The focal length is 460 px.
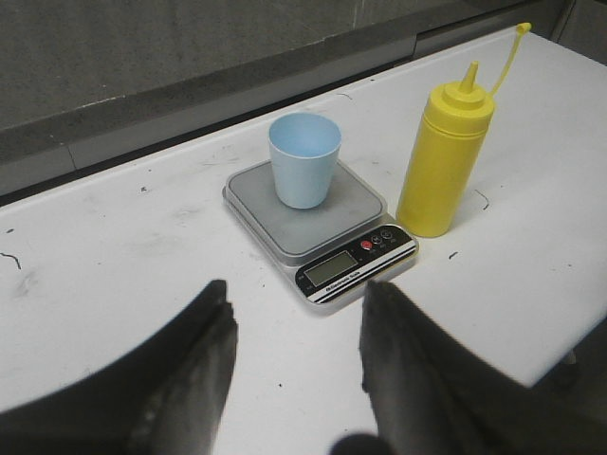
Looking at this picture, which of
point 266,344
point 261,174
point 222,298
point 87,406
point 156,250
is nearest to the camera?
point 87,406

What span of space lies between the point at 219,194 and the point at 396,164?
0.789 ft

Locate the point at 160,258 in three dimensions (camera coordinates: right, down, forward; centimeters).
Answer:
(-15.3, 5.5, 49.8)

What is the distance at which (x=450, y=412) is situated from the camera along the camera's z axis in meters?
0.071

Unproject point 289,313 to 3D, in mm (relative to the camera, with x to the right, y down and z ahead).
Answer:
(-14, 104, 454)

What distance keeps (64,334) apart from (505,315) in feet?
1.384

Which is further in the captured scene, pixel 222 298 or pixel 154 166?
pixel 154 166

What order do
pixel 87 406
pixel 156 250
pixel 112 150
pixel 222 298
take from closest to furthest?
1. pixel 87 406
2. pixel 222 298
3. pixel 156 250
4. pixel 112 150

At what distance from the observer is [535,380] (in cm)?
41.6

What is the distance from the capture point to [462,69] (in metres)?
0.826

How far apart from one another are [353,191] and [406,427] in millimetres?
448

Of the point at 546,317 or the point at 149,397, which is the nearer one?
the point at 149,397

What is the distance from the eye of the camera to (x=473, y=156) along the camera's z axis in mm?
459

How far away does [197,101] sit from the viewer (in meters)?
0.617

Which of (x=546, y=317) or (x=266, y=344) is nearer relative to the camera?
(x=266, y=344)

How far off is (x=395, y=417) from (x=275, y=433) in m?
0.317

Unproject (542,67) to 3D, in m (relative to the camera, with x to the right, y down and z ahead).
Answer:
(0.429, -0.249, 0.843)

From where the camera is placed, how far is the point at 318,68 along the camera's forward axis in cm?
71.5

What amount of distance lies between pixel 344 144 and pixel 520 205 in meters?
0.240

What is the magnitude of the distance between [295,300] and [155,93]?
30.8cm

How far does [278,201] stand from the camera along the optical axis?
20.14 inches

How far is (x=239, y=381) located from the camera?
15.92 inches

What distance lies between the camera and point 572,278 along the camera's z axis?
1.640 feet
